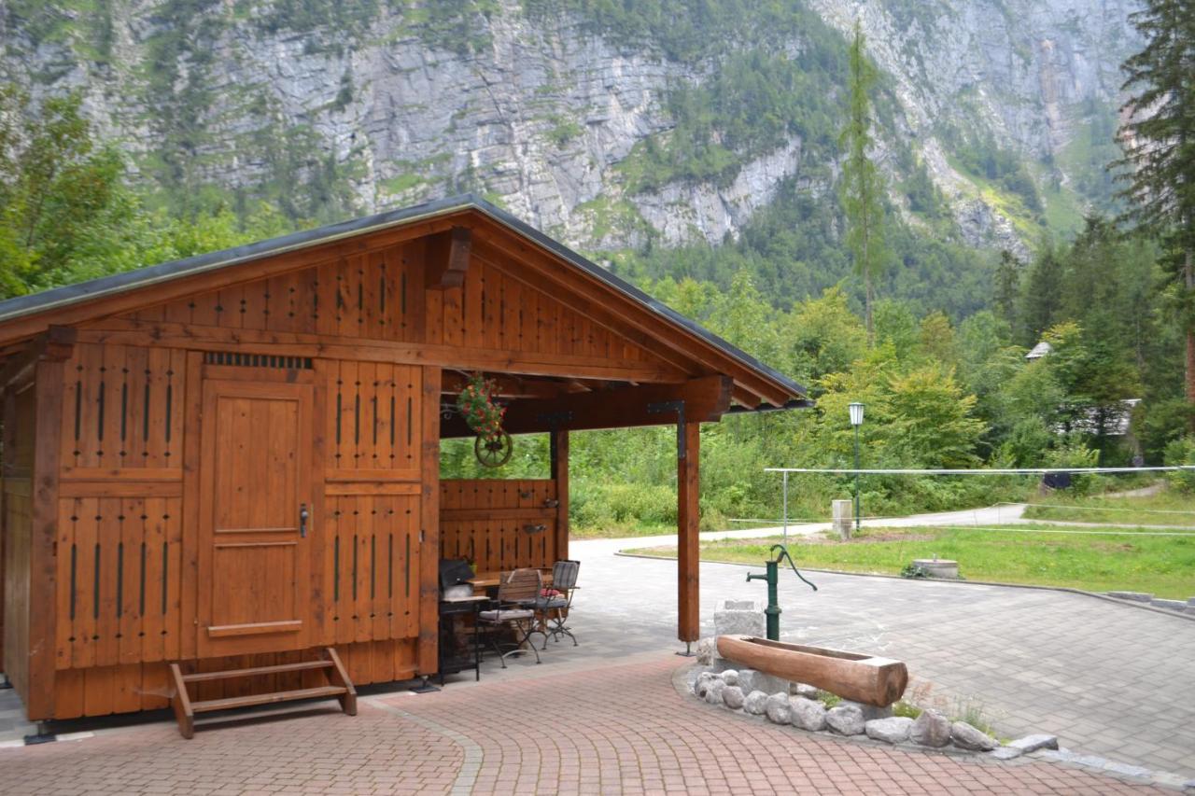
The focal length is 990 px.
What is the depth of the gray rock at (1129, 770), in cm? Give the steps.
Endpoints: (1106, 765), (1150, 775)
Physical size ≈ 27.6 cm
Size in the image = √((1150 - 1106)² + (775 - 765)²) = 45 px
Depth = focal length × physical size / size in the image = 990 × 27.6 / 45 = 607.2 cm
